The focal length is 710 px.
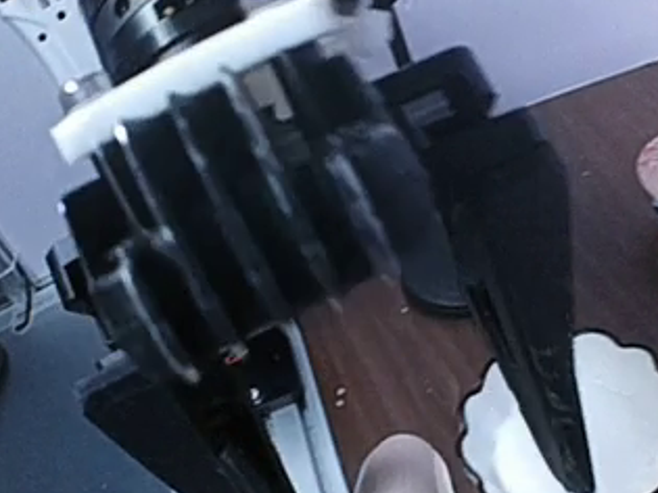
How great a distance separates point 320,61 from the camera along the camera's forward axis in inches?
2.93

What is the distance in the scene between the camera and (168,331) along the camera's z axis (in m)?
0.06

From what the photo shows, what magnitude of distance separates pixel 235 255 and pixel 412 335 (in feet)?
1.60

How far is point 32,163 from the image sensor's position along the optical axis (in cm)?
69.3

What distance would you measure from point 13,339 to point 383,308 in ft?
1.36

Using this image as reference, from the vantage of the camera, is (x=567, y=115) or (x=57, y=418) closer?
(x=57, y=418)

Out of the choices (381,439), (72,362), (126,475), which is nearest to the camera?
(381,439)

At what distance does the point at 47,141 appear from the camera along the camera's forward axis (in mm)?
684

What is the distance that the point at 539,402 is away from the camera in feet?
0.49

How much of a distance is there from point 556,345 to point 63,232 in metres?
0.69

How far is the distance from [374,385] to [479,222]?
1.289 ft

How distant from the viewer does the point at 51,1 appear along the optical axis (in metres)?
0.42

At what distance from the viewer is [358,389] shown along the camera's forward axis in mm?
518

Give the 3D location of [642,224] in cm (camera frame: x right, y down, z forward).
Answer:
(25.7, -2.2, 54.6)

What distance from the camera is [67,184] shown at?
717 mm

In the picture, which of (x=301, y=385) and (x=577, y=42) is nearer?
(x=301, y=385)

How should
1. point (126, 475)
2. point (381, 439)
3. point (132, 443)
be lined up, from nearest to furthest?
point (132, 443) → point (381, 439) → point (126, 475)

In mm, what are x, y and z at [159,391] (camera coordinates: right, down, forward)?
(-34, 29, 138)

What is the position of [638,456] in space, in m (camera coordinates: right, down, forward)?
(0.187, 0.125, 0.387)

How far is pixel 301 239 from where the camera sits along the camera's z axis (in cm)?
6.2

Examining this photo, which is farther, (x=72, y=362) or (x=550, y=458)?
(x=72, y=362)

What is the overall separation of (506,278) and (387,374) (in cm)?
38.9

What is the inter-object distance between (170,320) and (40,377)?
65.6cm
